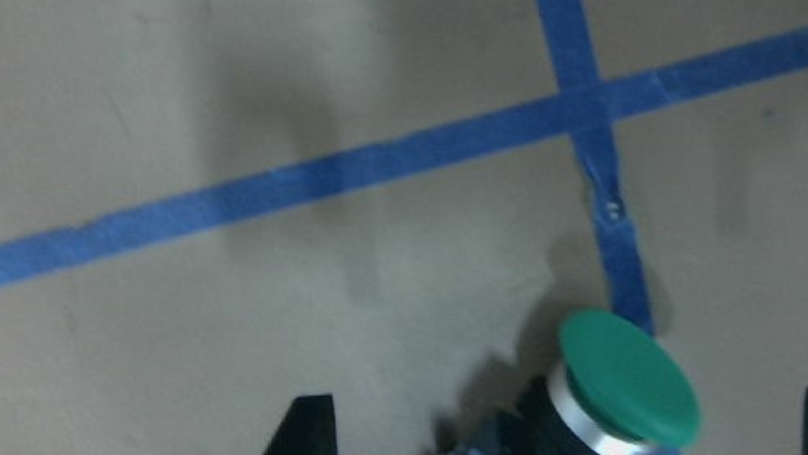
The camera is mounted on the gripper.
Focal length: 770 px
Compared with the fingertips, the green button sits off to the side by 1.6 centimetres to the right.
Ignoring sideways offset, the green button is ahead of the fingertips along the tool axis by 1.4 centimetres.
